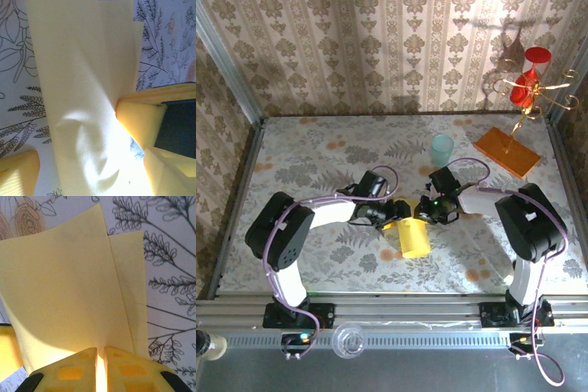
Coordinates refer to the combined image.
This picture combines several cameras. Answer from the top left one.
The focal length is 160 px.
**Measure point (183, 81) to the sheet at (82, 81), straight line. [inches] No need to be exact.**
It's about 7 inches.

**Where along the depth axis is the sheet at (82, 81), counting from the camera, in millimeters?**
Looks like 98 millimeters.

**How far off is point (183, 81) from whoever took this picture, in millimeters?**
Maybe 226 millimeters.

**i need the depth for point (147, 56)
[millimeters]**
Maybe 143 millimeters.

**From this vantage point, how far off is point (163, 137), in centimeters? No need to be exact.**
10 centimeters.

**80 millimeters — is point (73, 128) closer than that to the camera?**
nope

